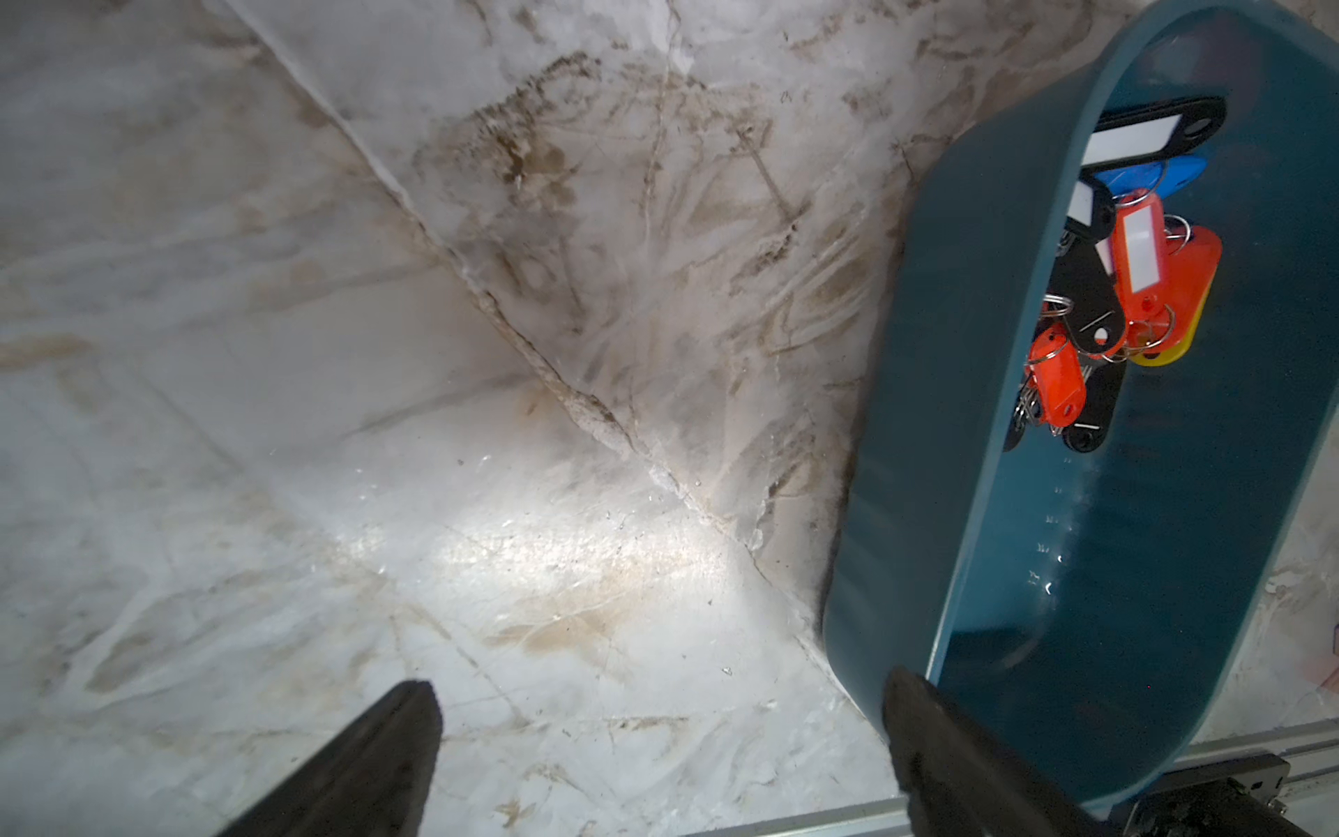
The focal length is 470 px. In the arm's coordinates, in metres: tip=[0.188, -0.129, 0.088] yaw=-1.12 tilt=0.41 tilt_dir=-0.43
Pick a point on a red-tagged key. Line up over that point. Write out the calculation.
Red-tagged key: pixel (1053, 358)
Going straight down, the gripper lands at: (594, 538)
Error right in the picture ≈ 0.194 m
Error up in the picture ≈ 0.055 m
Picture right, in the arm's axes = (cos(yaw), sin(yaw)) = (cos(-1.12), sin(-1.12)) = (0.436, -0.900)
Picture up, in the arm's axes = (-sin(yaw), cos(yaw)) = (0.900, 0.436)
Move = error right × picture right + error up × picture up = 0.194 × (0.436, -0.900) + 0.055 × (0.900, 0.436) = (0.134, -0.151) m
Goal = tip + move = (0.188, -0.129) + (0.134, -0.151) = (0.322, -0.280) m
Length of the move = √(0.134² + (-0.151)²) = 0.202 m
Lined up before the move (within 0.02 m)? 0.202 ≥ 0.02, so no
